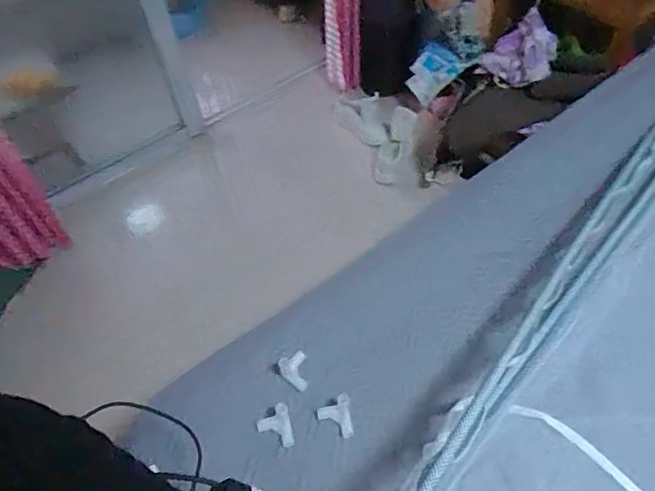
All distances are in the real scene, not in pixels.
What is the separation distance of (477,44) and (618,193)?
1089mm

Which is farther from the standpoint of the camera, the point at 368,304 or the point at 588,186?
the point at 588,186

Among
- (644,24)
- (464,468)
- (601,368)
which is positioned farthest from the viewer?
(644,24)

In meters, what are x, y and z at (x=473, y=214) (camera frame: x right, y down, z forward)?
(0.315, -0.067, 1.111)

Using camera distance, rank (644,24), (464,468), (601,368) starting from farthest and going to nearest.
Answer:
(644,24)
(601,368)
(464,468)

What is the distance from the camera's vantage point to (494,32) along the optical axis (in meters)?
1.905

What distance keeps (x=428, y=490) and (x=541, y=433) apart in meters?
0.208

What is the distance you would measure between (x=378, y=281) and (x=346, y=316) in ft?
0.327

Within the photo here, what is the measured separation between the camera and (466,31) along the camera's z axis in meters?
1.924

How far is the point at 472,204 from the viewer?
1133mm

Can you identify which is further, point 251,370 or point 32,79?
point 32,79

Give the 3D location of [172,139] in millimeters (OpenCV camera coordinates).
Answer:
(-655, -446, 2179)

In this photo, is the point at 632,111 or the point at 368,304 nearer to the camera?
the point at 368,304

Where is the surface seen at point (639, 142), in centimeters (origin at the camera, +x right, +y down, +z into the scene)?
(70.6, -23.4, 117.1)

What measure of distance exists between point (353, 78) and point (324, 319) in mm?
1644

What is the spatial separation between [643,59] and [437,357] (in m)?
1.130

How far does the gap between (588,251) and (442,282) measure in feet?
0.934

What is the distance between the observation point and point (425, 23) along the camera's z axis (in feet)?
6.541

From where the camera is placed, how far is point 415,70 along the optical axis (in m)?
2.015

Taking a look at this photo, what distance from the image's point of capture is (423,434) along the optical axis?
816 millimetres

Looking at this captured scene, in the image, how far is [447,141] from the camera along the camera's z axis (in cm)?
180.1

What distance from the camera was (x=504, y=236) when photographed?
1050 mm

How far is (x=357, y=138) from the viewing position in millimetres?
2003
